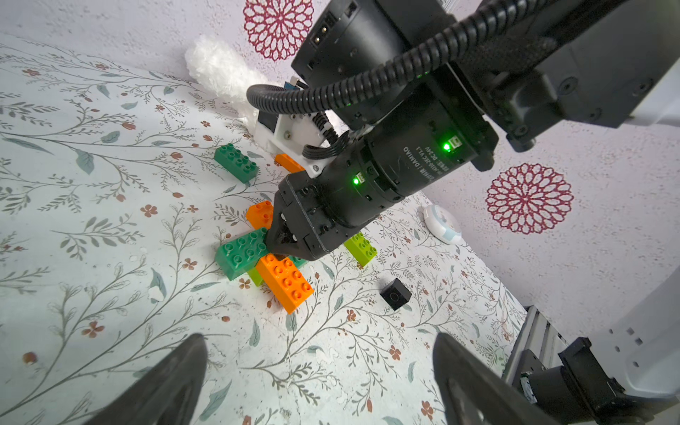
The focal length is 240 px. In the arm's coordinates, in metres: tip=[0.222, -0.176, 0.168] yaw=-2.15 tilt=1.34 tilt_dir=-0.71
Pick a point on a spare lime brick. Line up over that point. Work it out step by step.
Spare lime brick: at (360, 248)
Spot straight below the gripper: (227, 419)
Offset right in the picture ~ 0.148 m
Offset up in the picture ~ 0.210 m
Picture right, in the arm's axes = (cos(yaw), sin(yaw)) = (cos(-2.15), sin(-2.15)) = (-0.547, -0.837)
Picture up, in the arm's axes = (-sin(yaw), cos(yaw)) = (0.837, -0.547)
Move = offset right * picture right + offset up * picture up = 0.148 * (-0.547, -0.837) + 0.210 * (0.837, -0.547) = (0.095, -0.239) m
New position = tip + move = (0.222, -0.176) + (0.095, -0.239) = (0.317, -0.415) m
Length of the move = sqrt(0.095**2 + (-0.239)**2) = 0.257 m
Already lined up (within 0.02 m)? 0.257 >= 0.02, so no
